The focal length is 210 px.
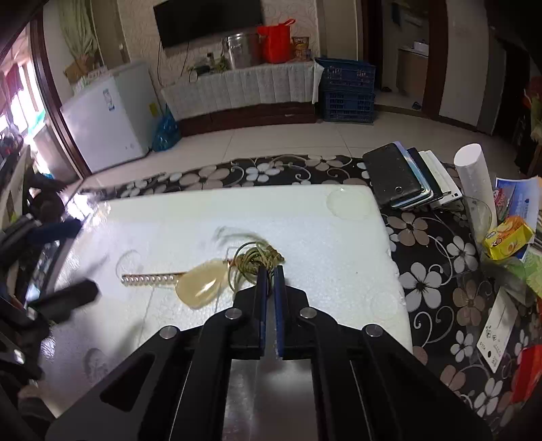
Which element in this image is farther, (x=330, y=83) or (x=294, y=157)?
(x=330, y=83)

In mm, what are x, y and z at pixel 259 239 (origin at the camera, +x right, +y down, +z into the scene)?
(-6, 12, 153)

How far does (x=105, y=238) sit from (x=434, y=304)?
15.07 inches

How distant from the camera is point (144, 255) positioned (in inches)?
6.08

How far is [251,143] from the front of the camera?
133.3 cm

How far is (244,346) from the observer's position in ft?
0.212

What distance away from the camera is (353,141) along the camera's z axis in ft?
4.055

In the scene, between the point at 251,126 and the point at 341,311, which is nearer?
the point at 341,311

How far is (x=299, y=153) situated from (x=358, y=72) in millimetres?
836

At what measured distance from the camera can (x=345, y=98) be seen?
129.3 centimetres

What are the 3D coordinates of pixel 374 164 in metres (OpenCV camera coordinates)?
(0.190, -0.104, 0.329)

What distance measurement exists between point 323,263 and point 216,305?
7.4cm

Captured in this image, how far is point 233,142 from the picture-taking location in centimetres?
137.7

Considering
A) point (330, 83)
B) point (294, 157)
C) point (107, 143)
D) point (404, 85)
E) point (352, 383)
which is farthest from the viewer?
point (404, 85)

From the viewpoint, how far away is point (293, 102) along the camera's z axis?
132.5 cm

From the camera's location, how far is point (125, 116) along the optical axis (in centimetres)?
116.0

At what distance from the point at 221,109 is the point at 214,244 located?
154.5 centimetres

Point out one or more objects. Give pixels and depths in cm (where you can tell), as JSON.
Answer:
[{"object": "foam board", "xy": [305, 221], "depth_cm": 16.0}, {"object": "pendant", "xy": [202, 285], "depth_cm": 12.4}, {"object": "black flowered tablecloth", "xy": [440, 271], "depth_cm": 19.8}, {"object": "bunched cord", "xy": [257, 260]}, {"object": "white cylinder", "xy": [474, 183]}, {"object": "yellow box", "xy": [508, 237]}]
